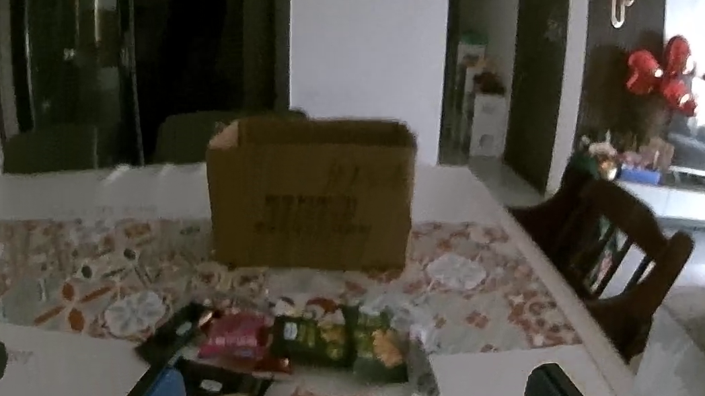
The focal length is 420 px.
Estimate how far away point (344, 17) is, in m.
1.385
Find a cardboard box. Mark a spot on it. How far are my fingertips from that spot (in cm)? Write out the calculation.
Where the fingertips would meet: pixel (359, 355), depth ≈ 12.9 cm
Cardboard box: pixel (302, 193), depth ≈ 44.1 cm
Forward = object depth − fingertip depth = 44.1 − 12.9 = 31.2 cm
Right of the fingertips ≈ -5.9 cm
Down from the fingertips ≈ -8.8 cm
Straight-line distance = √(forward² + right² + down²) = √(31.2² + (-5.9)² + (-8.8)²) = 32.9 cm
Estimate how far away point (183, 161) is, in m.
0.877
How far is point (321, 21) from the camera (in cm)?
138.8
